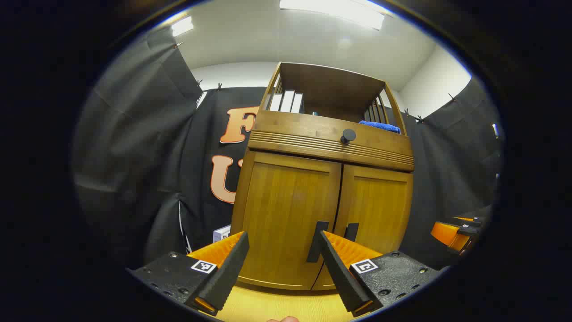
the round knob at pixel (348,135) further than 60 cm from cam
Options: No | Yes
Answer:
No
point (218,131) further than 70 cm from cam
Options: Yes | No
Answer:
Yes
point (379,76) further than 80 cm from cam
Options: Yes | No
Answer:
Yes
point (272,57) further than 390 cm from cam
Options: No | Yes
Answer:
No
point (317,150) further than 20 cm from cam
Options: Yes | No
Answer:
Yes
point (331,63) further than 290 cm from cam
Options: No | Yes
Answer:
No
